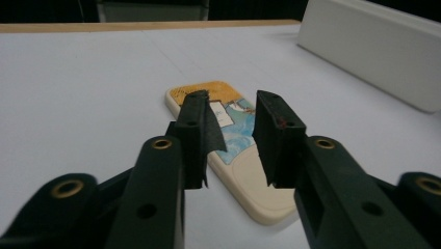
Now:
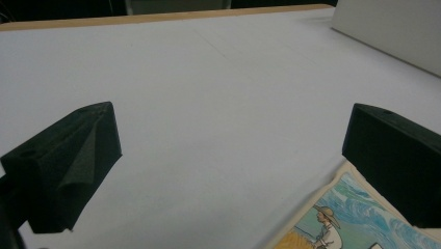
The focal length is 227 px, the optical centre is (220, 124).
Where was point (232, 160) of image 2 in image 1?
hidden
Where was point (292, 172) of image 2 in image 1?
[237, 212]
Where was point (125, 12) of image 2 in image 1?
[97, 19]
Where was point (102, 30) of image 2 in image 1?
[44, 38]
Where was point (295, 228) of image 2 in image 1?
out of view
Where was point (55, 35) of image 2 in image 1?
out of view
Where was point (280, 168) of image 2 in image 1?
[223, 207]
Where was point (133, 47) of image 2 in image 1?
[77, 59]
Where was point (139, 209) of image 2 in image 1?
out of view
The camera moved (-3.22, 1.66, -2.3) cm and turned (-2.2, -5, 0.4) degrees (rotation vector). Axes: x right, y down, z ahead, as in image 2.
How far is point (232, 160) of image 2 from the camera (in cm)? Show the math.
Same point in image 1: hidden, so can't triangulate
Depth ≈ 18.4 cm
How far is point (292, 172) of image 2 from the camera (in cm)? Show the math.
Same point in image 1: (237, 212)
Lens distortion: small
Corrected for the turn = (237, 212) rotated by (2.2, 5, -0.4) degrees = (257, 203)
Shift in x = 257 − 292 = -35 px
Pixels from centre = 257 − 220 = 37 px
Depth = (focal length × move right − pixels from centre × move ahead) ÷ shift = (227 × (-3.22) − 37 × (-2.3)) ÷ (-35) = (-730.94 − (-85.1)) ÷ (-35) = -645.84 ÷ (-35) = 18.5 cm
